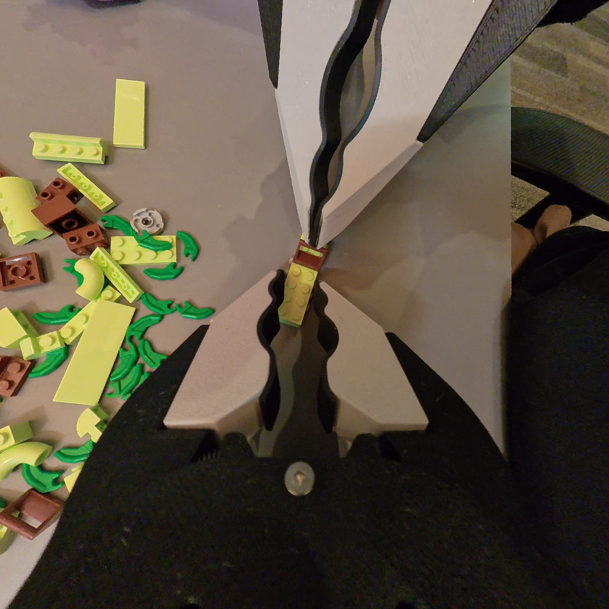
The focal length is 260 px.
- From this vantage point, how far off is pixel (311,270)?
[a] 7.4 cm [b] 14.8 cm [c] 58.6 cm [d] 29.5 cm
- b
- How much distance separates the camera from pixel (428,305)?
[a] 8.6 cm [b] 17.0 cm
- b
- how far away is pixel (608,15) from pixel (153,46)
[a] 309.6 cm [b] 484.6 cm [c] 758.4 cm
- a
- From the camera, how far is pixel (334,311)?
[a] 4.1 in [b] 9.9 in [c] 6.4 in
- a
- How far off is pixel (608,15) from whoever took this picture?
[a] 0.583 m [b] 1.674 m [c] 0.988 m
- b
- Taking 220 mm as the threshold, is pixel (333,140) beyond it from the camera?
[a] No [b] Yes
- a
